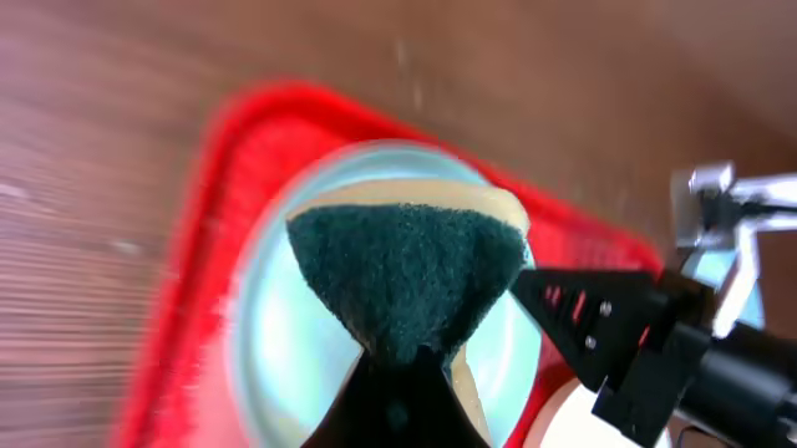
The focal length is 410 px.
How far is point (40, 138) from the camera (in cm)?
16.6
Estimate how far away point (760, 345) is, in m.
0.181
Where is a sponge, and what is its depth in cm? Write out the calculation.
Position in the image: (411, 266)
Endpoints: (310, 287), (509, 283)
Size in the image = sqrt((509 - 310)^2 + (287 - 283)^2) = 199 px
True size ≈ 4.1 cm
Depth = focal length * true size / size in the image = 410 * 4.1 / 199 = 8.4 cm
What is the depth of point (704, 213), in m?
0.192
